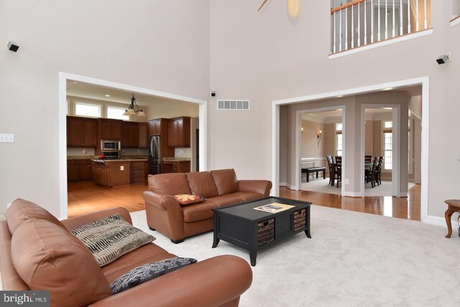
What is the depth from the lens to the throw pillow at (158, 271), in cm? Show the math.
Opposite edges: (111, 292), (194, 259)
Physical span parallel to the image plane ~ 41.3 cm
Span in pixels = sqrt((194 - 111)**2 + (292 - 259)**2) = 89 px
Focal length ~ 240 px
Distance = focal length * physical span / span in pixels = 240 * 41.3 / 89 = 111.4 cm
